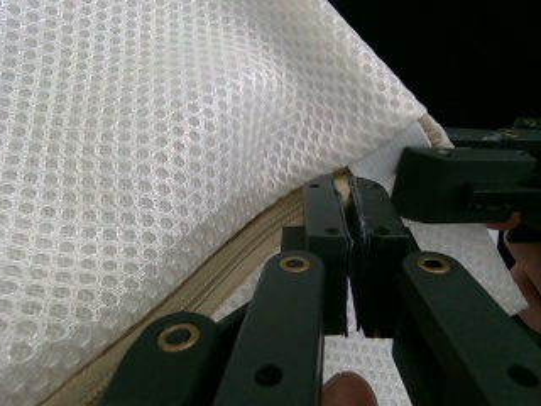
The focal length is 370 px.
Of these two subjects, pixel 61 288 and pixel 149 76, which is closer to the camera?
pixel 61 288

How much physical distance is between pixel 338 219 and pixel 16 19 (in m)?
0.121

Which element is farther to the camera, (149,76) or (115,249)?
(149,76)

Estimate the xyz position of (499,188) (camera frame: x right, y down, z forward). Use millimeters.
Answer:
(73, -5, 110)

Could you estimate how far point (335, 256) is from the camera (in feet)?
0.256

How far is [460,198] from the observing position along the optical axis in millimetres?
114

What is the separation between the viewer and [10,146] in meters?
0.094

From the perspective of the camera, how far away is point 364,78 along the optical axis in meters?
0.131

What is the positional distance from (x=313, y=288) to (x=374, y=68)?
3.80 inches

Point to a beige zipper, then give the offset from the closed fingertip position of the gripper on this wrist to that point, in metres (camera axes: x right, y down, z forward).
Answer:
[225,271], offset (-0.033, 0.013, -0.008)

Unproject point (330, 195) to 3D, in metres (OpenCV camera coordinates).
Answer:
(0.017, -0.002, 0.099)

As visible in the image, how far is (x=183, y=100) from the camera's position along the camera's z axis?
12.1 centimetres

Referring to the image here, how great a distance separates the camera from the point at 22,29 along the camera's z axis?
4.86 inches

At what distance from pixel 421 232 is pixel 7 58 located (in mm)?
149

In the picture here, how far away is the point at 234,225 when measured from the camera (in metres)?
0.108

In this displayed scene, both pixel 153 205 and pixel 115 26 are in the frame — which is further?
pixel 115 26

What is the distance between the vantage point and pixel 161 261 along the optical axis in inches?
3.70

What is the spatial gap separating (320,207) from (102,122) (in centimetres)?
6.2
